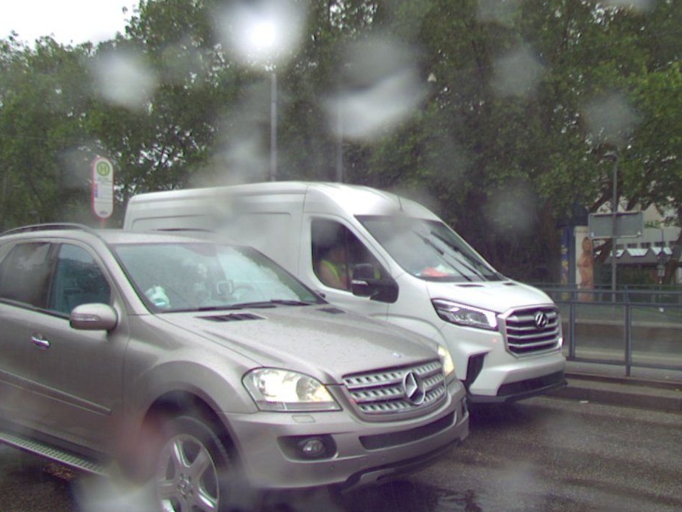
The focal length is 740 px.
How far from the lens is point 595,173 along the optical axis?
32.6 m

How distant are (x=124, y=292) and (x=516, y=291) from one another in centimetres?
396

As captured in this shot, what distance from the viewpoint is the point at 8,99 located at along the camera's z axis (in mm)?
56463

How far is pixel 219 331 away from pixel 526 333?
11.7 ft

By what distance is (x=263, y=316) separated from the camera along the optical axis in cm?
420

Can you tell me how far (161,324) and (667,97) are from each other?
31622mm

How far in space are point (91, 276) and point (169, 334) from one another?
660 mm

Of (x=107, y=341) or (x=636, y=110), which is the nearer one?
(x=107, y=341)

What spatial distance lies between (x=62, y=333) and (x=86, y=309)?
0.42 metres

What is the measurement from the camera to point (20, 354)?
194 inches

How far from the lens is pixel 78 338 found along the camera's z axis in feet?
14.6

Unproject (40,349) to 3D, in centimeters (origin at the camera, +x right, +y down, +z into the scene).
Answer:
(-193, 58, 478)

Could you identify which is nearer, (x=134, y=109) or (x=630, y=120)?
(x=630, y=120)

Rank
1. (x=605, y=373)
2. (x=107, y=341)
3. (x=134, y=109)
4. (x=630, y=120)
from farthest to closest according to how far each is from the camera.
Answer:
1. (x=134, y=109)
2. (x=630, y=120)
3. (x=605, y=373)
4. (x=107, y=341)

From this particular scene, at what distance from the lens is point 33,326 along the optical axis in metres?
4.90

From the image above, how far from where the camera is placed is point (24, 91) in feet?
173

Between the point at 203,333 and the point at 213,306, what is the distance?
2.50 feet

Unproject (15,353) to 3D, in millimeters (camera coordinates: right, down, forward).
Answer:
(-2161, 624, 4932)

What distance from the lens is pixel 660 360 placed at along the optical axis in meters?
9.97

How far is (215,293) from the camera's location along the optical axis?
4970 millimetres

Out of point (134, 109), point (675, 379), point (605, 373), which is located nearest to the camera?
point (675, 379)

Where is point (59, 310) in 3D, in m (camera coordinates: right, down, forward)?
(-1.75, 0.33, 4.61)
